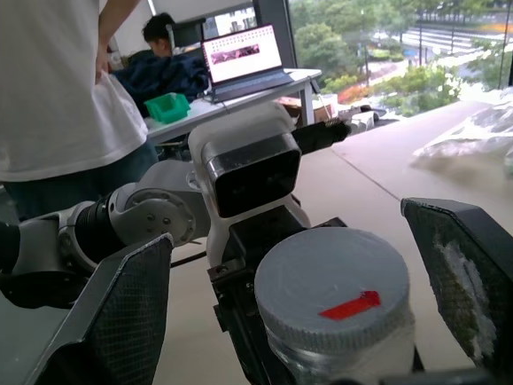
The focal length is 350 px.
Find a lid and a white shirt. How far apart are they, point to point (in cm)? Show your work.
Lid: at (331, 276), depth ≈ 9.0 cm
White shirt: at (58, 80), depth ≈ 88.0 cm
Gap in the image plane ≈ 63.0 cm
Depth gap = 88.0 - 9.0 = 79.0 cm
Distance = √(gap in the image plane² + depth gap²) = √(63.0² + 79.0²) = 101.0 cm
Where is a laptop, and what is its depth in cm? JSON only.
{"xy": [244, 58], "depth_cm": 150.4}
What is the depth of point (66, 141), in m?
0.918
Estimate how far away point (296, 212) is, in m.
0.173
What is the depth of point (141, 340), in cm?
7.5
